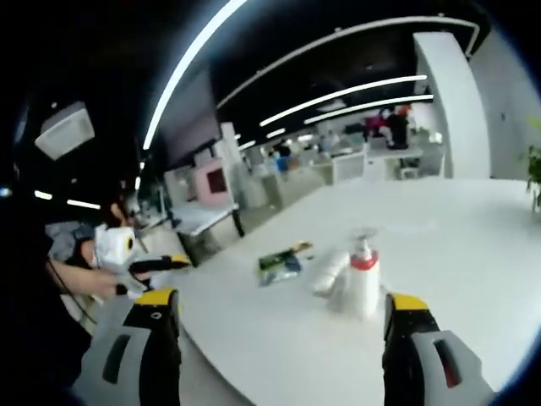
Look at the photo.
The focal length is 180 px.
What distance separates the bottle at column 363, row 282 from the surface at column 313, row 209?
67.4 cm.
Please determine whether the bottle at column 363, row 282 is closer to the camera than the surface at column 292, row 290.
Yes.
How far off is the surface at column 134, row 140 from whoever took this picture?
105.3 cm.
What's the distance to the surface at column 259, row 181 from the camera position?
383.4 cm.
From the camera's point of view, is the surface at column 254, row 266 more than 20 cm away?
Yes.
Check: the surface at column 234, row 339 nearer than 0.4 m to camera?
Yes.
